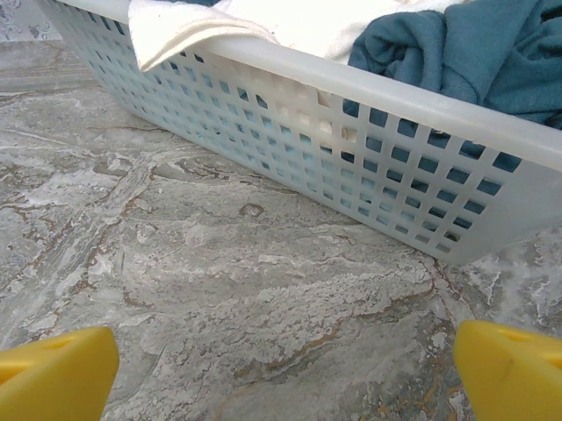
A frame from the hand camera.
Question: Tapping the teal t-shirts at column 457, row 53 on its right edge sends it which way, away from the centre or toward the centre of the image?
Answer: toward the centre

Question: If we cropped this photo down to only its left half, would the part of the teal t-shirts at column 457, row 53 still be in it?
Answer: no

